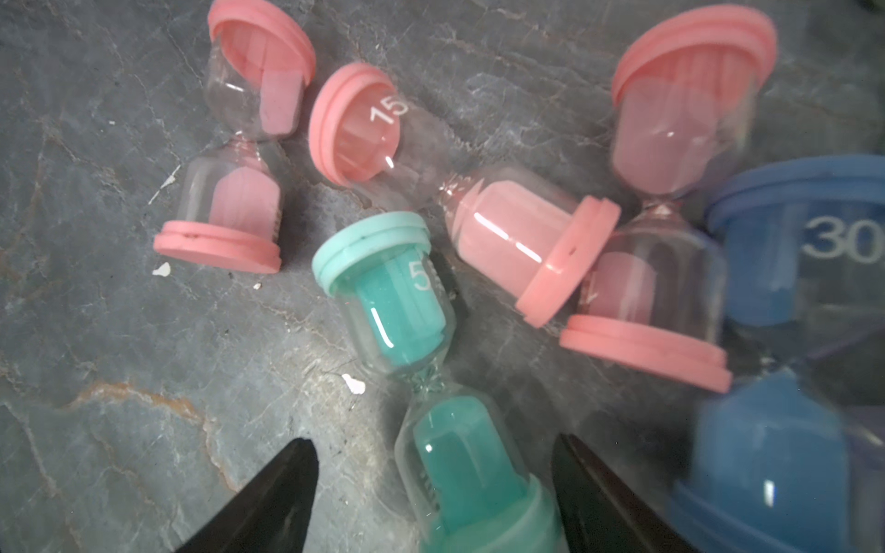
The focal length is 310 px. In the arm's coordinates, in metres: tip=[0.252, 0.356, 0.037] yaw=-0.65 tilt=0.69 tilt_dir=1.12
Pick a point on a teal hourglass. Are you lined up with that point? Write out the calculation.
Teal hourglass: at (396, 305)
Going straight down, the gripper lands at: (447, 429)
Offset right in the image ≈ -0.013 m
Offset up in the image ≈ 0.042 m
Image right, in the arm's axes = (cos(yaw), sin(yaw)) = (cos(-0.65), sin(-0.65)) = (0.796, -0.605)
Image up, in the arm's axes = (-sin(yaw), cos(yaw)) = (0.605, 0.796)
Move = offset right · image right + offset up · image up = -0.013 · (0.796, -0.605) + 0.042 · (0.605, 0.796) = (0.015, 0.041) m
New position = tip + move = (0.252, 0.356) + (0.015, 0.041) = (0.267, 0.397) m
Distance to move = √(0.015² + 0.041²) = 0.044 m
Lined up (within 0.02 m)? 0.044 ≥ 0.02, so no
